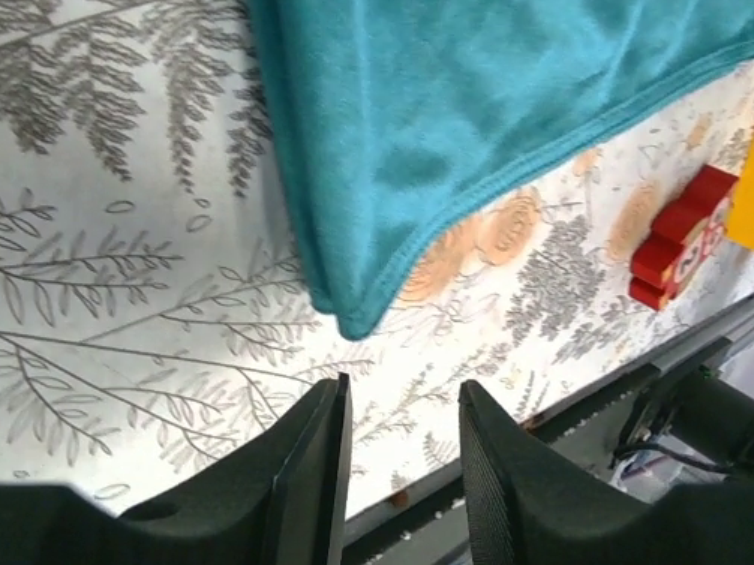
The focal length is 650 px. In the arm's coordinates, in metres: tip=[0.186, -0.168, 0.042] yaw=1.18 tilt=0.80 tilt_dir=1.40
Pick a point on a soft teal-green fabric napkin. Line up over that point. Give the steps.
Soft teal-green fabric napkin: at (465, 53)
Where the gripper would land: (307, 313)
Gap right in the picture ≈ 0.051 m
Gap up in the picture ≈ 0.055 m
Picture right, in the arm's axes = (cos(yaw), sin(yaw)) = (cos(1.18), sin(1.18)) = (0.381, 0.925)
Picture up, in the arm's axes = (-sin(yaw), cos(yaw)) = (-0.925, 0.381)
Move = gap right × picture right + gap up × picture up = 0.051 × (0.381, 0.925) + 0.055 × (-0.925, 0.381) = (-0.031, 0.068) m
Target = tip + move = (0.186, -0.168) + (-0.031, 0.068) = (0.155, -0.100) m
Length of the move = √((-0.031)² + 0.068²) = 0.075 m
Lined up before moving (within 0.02 m)? 0.075 ≥ 0.02, so no
